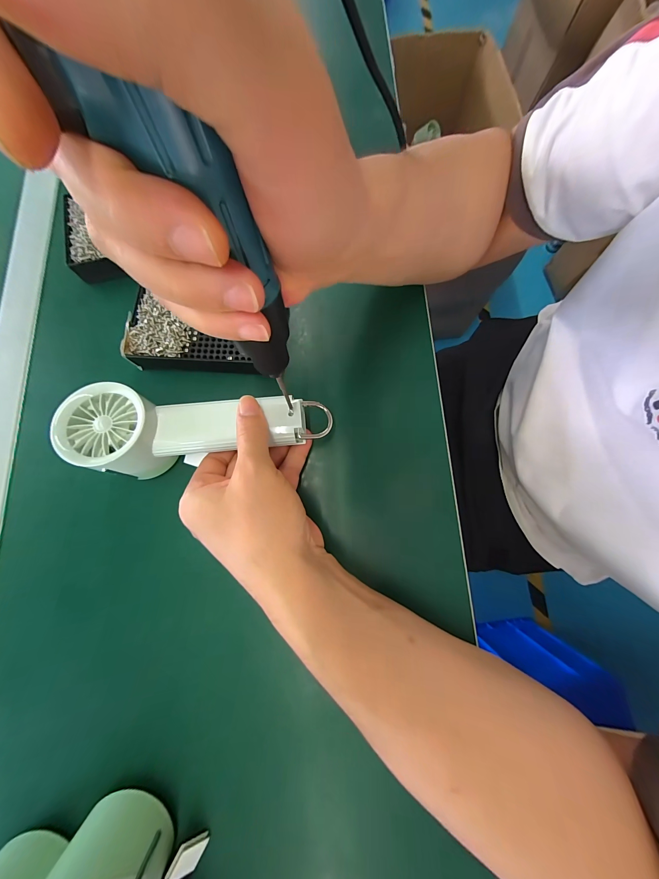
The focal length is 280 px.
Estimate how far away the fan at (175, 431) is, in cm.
22.8
